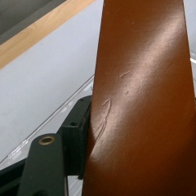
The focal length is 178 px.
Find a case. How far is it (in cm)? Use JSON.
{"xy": [142, 82], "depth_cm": 8.7}
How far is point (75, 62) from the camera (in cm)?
31.5
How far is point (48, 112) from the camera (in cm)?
27.0
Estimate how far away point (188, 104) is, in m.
0.083
